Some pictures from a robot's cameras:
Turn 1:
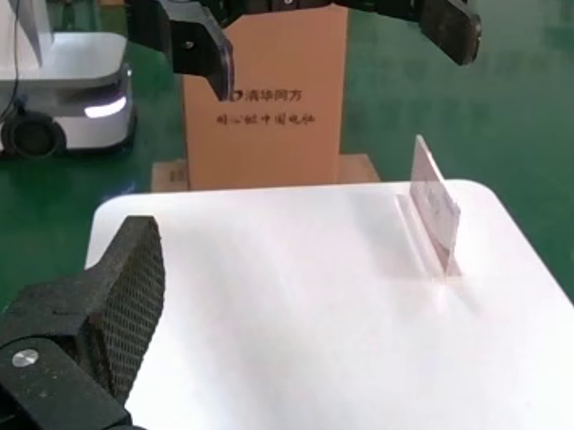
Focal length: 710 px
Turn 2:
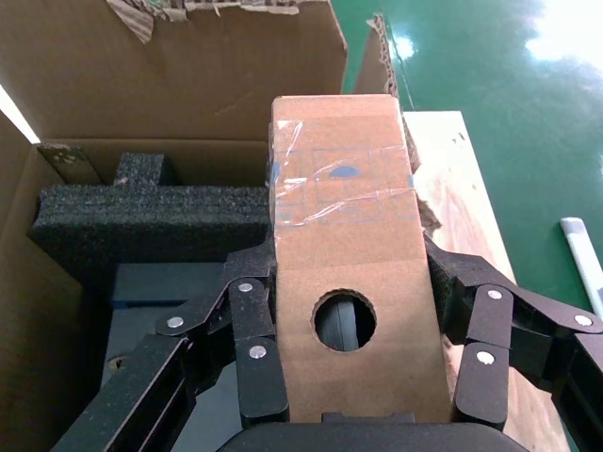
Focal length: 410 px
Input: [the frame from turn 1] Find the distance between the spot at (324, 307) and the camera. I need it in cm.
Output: It's roughly 79.1 centimeters from the lens.
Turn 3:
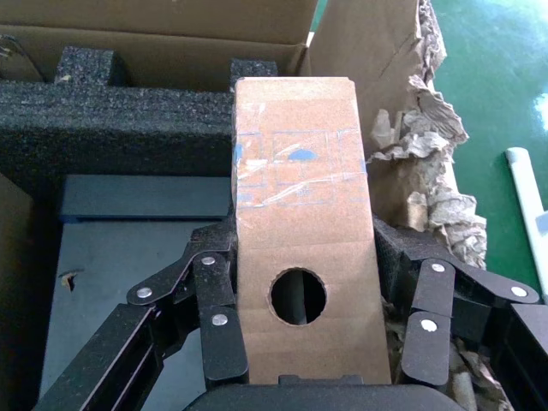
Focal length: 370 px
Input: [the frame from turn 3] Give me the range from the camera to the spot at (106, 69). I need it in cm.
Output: 30.5 centimeters, roughly.
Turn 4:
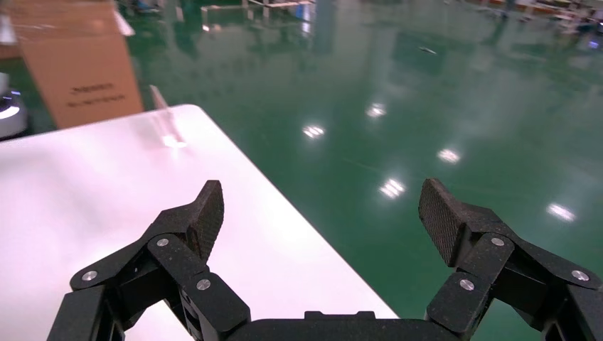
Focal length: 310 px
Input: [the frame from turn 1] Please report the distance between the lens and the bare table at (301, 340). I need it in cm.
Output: Roughly 75.4 centimeters.
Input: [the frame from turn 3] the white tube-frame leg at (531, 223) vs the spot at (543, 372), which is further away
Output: I'd go with the white tube-frame leg at (531, 223).
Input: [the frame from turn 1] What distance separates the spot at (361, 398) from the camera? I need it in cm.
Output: Roughly 68.7 centimeters from the viewpoint.
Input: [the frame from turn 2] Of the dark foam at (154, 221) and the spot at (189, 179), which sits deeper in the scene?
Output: The more distant is the spot at (189, 179).
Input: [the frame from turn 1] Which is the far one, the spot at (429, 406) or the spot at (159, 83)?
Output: My answer is the spot at (159, 83).
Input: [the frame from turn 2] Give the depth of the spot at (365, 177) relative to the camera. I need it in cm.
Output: Close to 14.4 centimeters.
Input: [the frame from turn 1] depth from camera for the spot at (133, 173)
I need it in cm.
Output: Looks like 200.9 centimeters.
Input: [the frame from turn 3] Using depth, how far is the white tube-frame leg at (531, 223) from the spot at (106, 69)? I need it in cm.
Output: Best guess: 141.7 centimeters.
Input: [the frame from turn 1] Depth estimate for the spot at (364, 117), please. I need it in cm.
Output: It's roughly 263.6 centimeters from the lens.
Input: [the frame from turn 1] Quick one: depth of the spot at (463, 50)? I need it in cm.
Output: The camera is 29.4 centimeters from the spot at (463, 50).
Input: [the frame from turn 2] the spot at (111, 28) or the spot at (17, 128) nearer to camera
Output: The spot at (111, 28) is closer.
